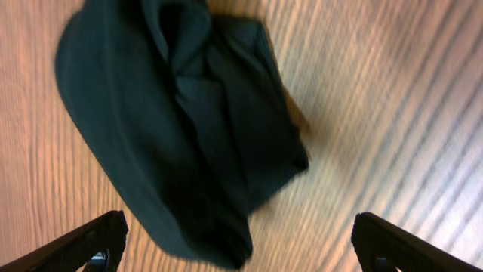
Prompt: With depth held fixed, what translation aligns the gripper with the black cloth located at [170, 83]? No need to be exact. Write numbers in words.
Response: left: four centimetres, up: four centimetres

Prompt: How far must you still advance to be level with the black cloth? No need to be exact. Write numbers in words.
Response: eight centimetres

